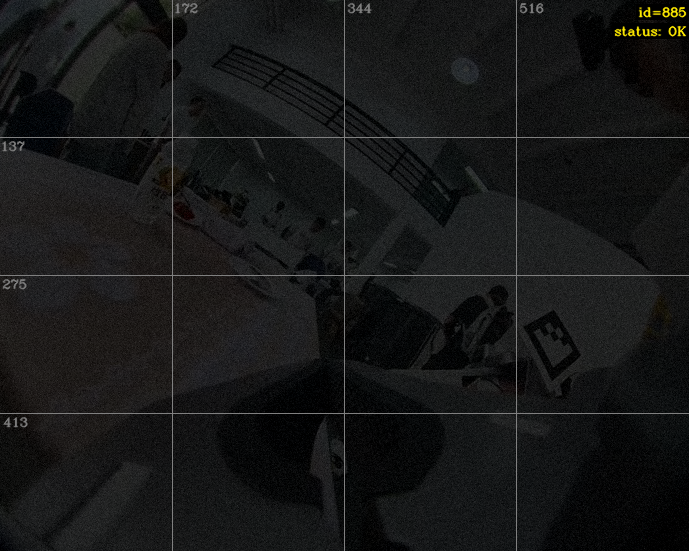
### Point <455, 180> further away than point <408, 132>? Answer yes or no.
Yes

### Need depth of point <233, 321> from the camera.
0.2 metres

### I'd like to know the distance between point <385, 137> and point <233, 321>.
4.0 metres

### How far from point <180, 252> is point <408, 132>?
4.2 metres

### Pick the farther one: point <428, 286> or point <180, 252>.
Point <428, 286>

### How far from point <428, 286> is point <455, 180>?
2.6 metres

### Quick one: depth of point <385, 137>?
3.0 metres

